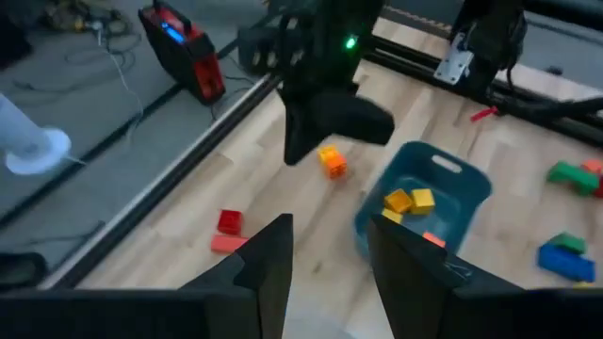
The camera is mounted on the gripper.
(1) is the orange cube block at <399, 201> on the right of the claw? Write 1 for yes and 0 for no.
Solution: 1
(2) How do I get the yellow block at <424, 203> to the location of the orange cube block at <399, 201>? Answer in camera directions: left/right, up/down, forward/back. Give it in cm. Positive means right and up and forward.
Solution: (-3.7, 0.2, 0.9)
